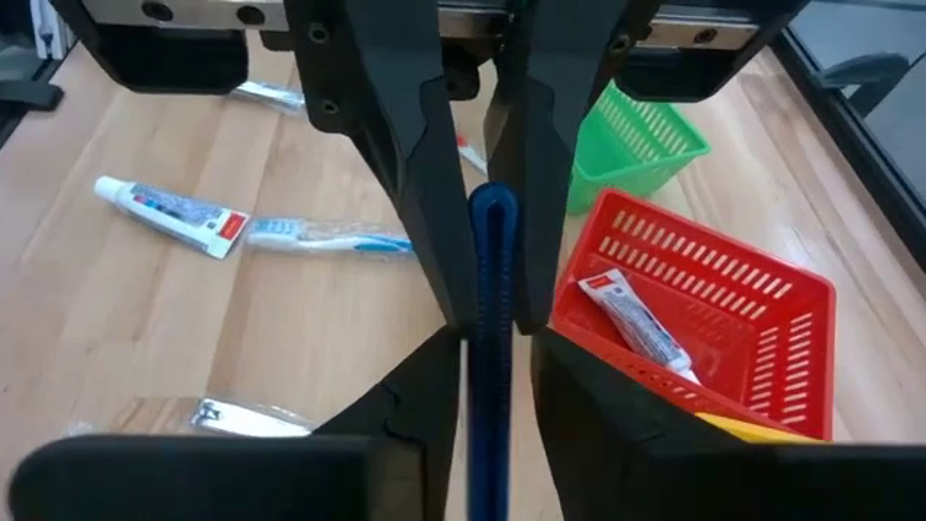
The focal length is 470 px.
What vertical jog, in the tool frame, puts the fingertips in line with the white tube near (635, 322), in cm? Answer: down: 8.4 centimetres
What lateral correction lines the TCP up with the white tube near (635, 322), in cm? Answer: right: 10.1 centimetres
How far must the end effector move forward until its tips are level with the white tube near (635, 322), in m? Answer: roughly 0.170 metres
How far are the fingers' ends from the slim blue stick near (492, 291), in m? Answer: roughly 0.019 metres
